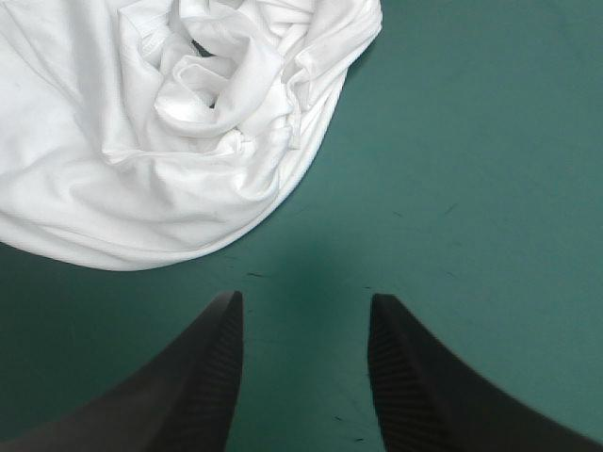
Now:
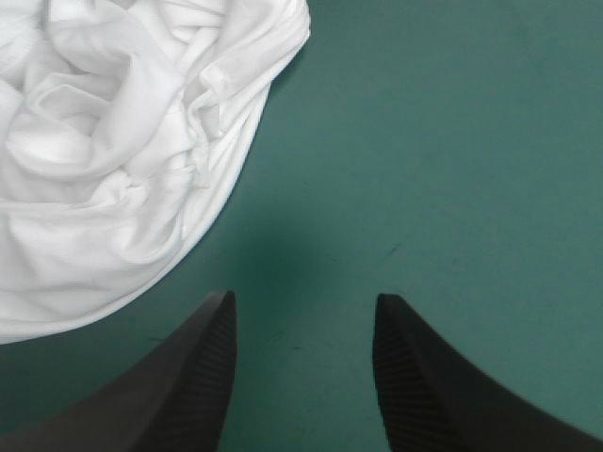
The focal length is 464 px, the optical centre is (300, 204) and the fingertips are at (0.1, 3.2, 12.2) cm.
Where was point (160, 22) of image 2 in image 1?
[261, 19]
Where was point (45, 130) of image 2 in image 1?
[181, 97]
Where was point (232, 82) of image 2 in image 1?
[319, 65]
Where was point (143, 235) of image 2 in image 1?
[253, 179]
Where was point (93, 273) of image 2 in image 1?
[216, 206]
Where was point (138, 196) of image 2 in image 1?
[249, 149]
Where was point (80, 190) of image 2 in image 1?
[203, 147]
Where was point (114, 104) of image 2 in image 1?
[236, 76]
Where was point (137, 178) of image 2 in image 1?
[248, 135]
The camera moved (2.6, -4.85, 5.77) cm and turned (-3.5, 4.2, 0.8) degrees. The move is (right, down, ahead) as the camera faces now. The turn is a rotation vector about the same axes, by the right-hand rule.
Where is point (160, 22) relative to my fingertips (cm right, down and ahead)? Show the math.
Same point in image 1: (261, 19)
Lens distortion: small
Corrected for the turn = (261, 19) rotated by (3.5, -4.2, -0.8) degrees = (222, -16)
Shift in x = 222 - 160 = 62 px
Pixels from centre = 222 - 300 = -78 px
Depth = (focal length * move right - pixels from centre * move ahead) / shift = (464 * 2.6 - (-78) * 5.77) / 62 = (1206.4 - (-450.06)) / 62 = 1656.46 / 62 = 26.7 cm
Right of the camera = (x - centre x) * depth / focal length = (160 - 300) * 26.7 / 464 = -8.1 cm
Down from the camera = (y - centre y) * depth / focal length = (22 - 204) * 26.7 / 464 = -10.5 cm
Offset = (right, down, depth) - fingertips = (-8.1, -10.5, 26.7) - (0.1, 3.2, 12.2) = (-8.2, -13.7, 14.5) cm
Between the fingers? no
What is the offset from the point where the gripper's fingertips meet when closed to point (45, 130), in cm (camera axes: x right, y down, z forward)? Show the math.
Same point in image 1: (181, 97)
Lens distortion: small
Corrected for the turn = (181, 97) rotated by (3.5, -4.2, -0.8) degrees = (140, 66)
Shift in x = 140 - 45 = 95 px
Pixels from centre = 140 - 300 = -160 px
Depth = (focal length * move right - pixels from centre * move ahead) / shift = (464 * 2.6 - (-160) * 5.77) / 95 = (1206.4 - (-923.2)) / 95 = 2129.6 / 95 = 22.4 cm
Right of the camera = (x - centre x) * depth / focal length = (45 - 300) * 22.4 / 464 = -12.3 cm
Down from the camera = (y - centre y) * depth / focal length = (130 - 204) * 22.4 / 464 = -3.6 cm
Offset = (right, down, depth) - fingertips = (-12.3, -3.6, 22.4) - (0.1, 3.2, 12.2) = (-12.4, -6.8, 10.2) cm
Between the fingers? no
